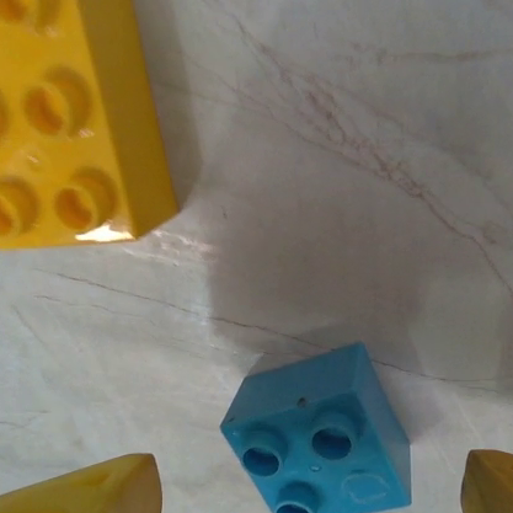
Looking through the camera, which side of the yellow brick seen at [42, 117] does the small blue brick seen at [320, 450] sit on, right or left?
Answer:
right
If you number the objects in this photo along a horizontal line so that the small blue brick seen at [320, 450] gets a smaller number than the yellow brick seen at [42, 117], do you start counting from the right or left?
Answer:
right
